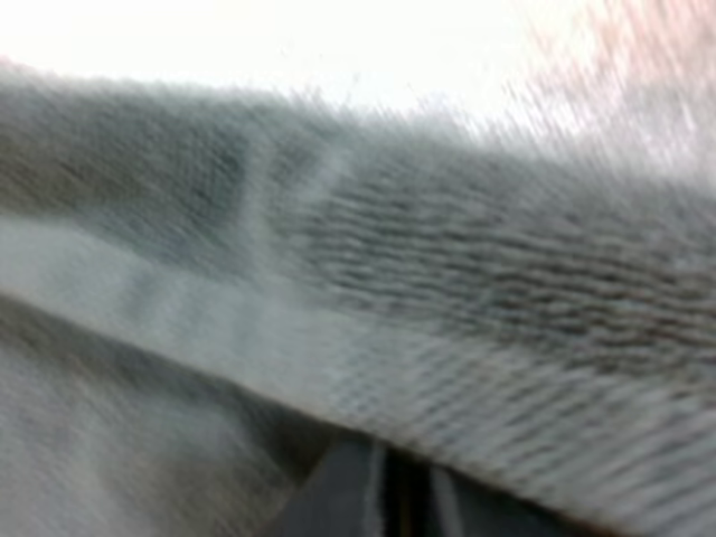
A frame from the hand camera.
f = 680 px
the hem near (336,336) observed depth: 11.3 centimetres
